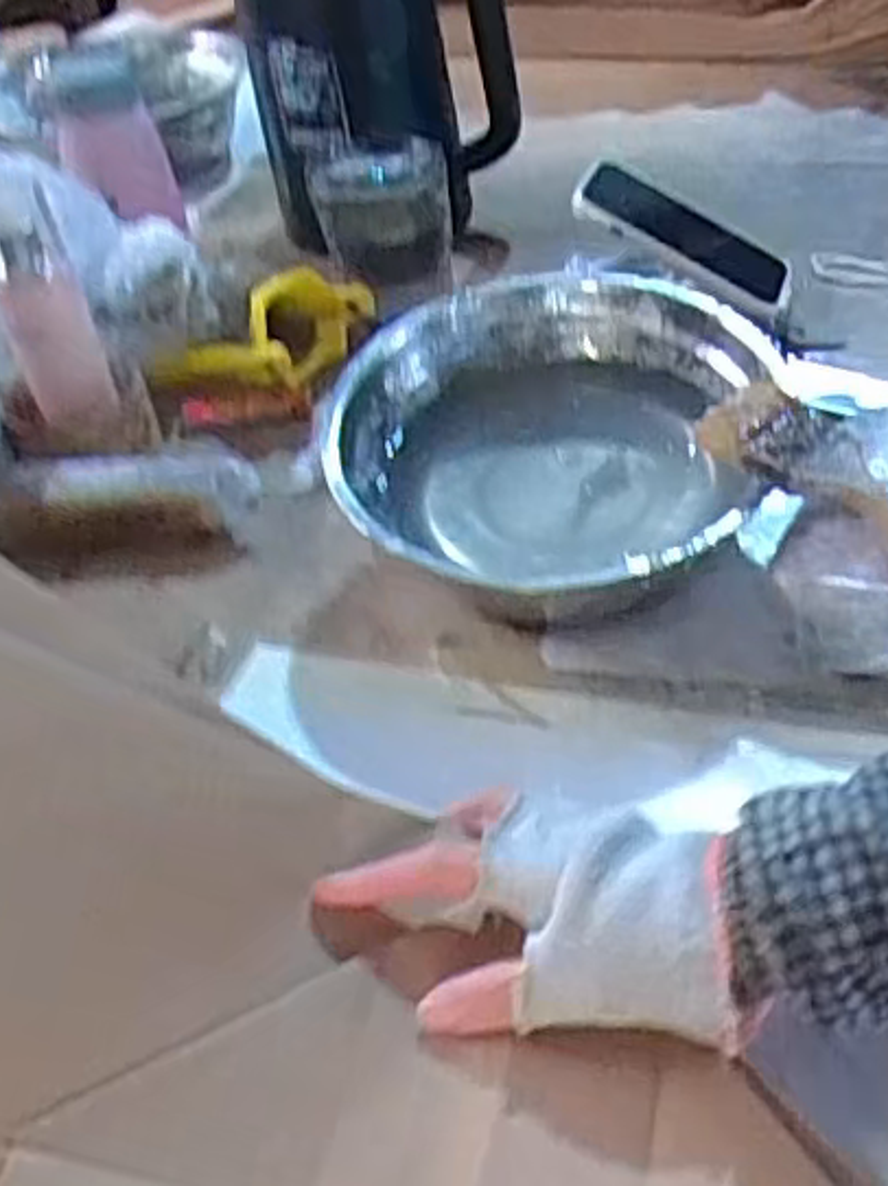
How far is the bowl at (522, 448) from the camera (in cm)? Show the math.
Edges: (325, 481), (764, 484)
True size: about 23.4 cm
Size in pixels = sqrt((764 - 325)^2 + (484 - 481)^2) = 439 px
Focal length: about 1220 px
Depth = focal length * true size / size in pixels = 1220 * 23.4 / 439 = 65.0 cm
